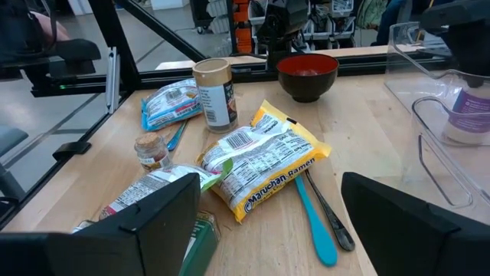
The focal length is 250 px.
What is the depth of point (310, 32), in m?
2.129
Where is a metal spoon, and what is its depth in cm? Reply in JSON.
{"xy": [344, 238], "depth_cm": 24.8}
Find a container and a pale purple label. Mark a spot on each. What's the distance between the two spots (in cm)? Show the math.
Container: pixel (211, 70), depth ≈ 37.0 cm
Pale purple label: pixel (470, 103), depth ≈ 30.9 cm
Offset across the image ≈ 34.0 cm
Depth offset = 37.0 - 30.9 = 6.1 cm
Total distance = sqrt(offset across the image^2 + depth offset^2) = sqrt(34.0^2 + 6.1^2) = 34.5 cm
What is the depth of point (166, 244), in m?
0.074
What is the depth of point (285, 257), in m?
0.243
